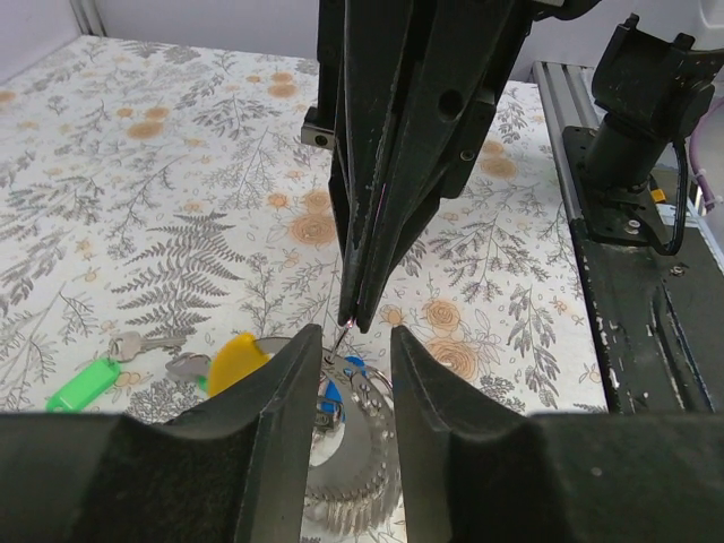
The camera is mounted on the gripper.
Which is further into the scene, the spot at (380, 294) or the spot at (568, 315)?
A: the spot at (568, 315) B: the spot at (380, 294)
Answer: A
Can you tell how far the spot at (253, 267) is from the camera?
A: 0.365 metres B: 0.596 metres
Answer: A
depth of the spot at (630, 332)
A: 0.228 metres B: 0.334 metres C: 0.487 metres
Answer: B
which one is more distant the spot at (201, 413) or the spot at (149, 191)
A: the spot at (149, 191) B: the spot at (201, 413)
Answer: A
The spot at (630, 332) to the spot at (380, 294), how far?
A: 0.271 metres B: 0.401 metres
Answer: A
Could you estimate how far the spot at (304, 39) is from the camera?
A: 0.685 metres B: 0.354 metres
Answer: A
